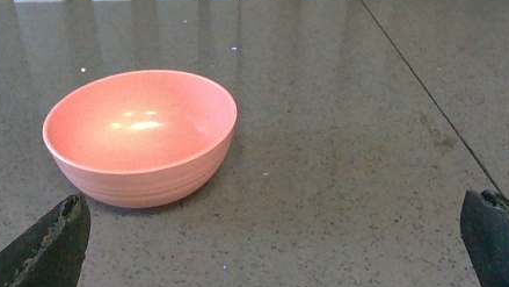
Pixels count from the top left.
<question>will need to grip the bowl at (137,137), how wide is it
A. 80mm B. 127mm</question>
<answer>B. 127mm</answer>
